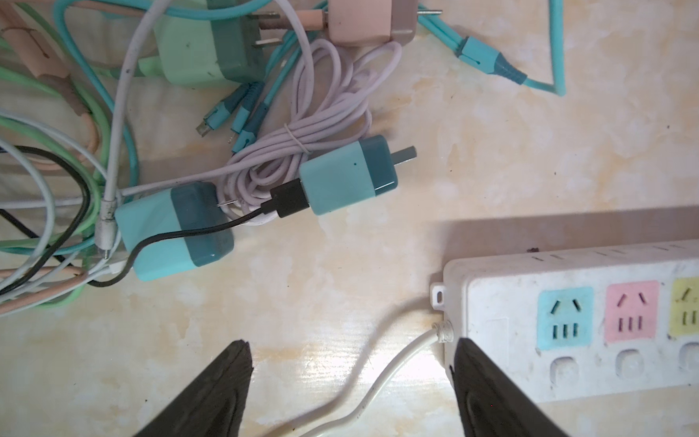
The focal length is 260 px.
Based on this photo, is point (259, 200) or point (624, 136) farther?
point (624, 136)

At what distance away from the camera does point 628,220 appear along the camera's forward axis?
0.18 meters

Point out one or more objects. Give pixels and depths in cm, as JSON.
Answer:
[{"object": "power strip", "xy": [580, 349], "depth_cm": 16.0}]

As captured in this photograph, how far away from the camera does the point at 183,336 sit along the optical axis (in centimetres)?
17.1

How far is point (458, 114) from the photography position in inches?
6.52

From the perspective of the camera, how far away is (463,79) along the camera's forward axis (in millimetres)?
163

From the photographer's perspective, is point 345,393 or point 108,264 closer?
point 108,264

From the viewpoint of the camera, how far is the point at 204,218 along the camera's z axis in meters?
0.14

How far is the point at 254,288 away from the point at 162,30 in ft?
0.45

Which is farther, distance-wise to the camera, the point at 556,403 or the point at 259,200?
the point at 556,403

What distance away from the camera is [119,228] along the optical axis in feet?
0.45

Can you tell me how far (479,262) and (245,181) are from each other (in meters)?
0.15

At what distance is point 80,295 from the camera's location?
0.535 ft

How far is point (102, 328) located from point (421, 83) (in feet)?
0.80

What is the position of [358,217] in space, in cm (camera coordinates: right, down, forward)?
(0.6, -0.1, 17.0)

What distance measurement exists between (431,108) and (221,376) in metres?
0.16

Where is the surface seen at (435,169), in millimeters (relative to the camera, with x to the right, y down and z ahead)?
(56, -30, 169)

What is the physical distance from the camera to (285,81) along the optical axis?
15.6cm
